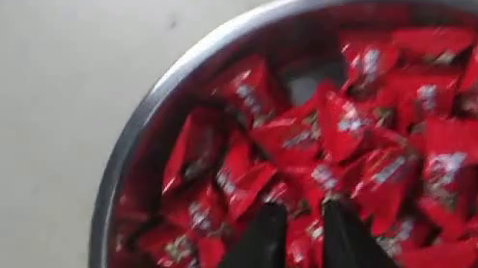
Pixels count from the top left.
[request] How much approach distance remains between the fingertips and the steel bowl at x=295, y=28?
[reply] 3.8 in.
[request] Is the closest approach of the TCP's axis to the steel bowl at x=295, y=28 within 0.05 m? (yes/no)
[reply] Yes.
